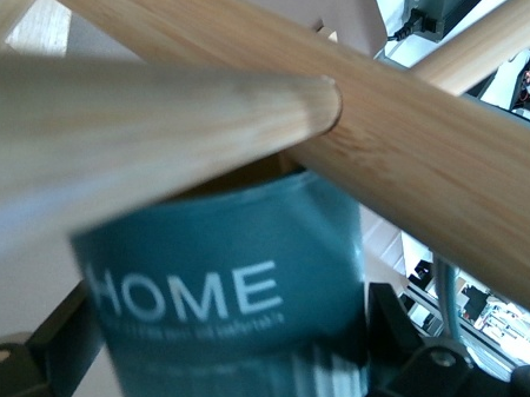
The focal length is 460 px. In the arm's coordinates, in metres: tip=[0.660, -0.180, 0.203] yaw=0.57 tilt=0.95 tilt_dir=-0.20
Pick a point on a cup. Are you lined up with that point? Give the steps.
Cup: at (201, 290)
Where the gripper would land if lowered vertically: (4, 88)
Error right in the picture ≈ -0.025 m (measured in the arm's xy plane; from this camera angle, the point appears right of the landing spot)
Error up in the picture ≈ 0.066 m (measured in the arm's xy plane; from this camera angle, the point appears below the landing spot)
Picture right, in the arm's axes = (cos(yaw), sin(yaw)) = (cos(0.57), sin(0.57)) = (0.842, 0.540)
Picture up, in the arm's axes = (-sin(yaw), cos(yaw)) = (-0.540, 0.842)
Move = error right · picture right + error up · picture up = -0.025 · (0.842, 0.540) + 0.066 · (-0.540, 0.842) = (-0.057, 0.042) m
Target = tip + move = (0.660, -0.180) + (-0.057, 0.042) = (0.603, -0.138) m
Distance to move = √((-0.057)² + 0.042²) = 0.071 m
Lined up (within 0.02 m)? 0.071 ≥ 0.02, so no
